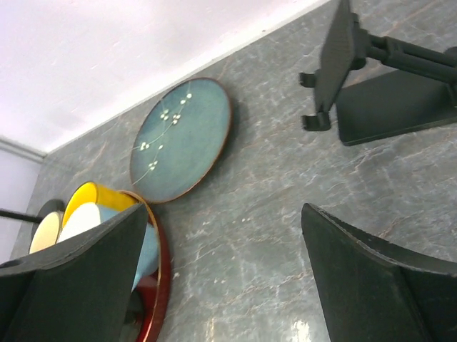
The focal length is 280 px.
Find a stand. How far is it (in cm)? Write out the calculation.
Position in the image: (411, 99)
Edge pixels: (358, 143), (403, 42)
Apparent size = sqrt((403 - 358)^2 + (143 - 42)^2) = 111 px
Real size: about 9.8 cm
Depth = focal length * real size / apparent size = 280 * 9.8 / 111 = 24.7 cm
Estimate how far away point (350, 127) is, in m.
0.29
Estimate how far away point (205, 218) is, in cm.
36.7
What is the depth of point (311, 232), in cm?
13.2
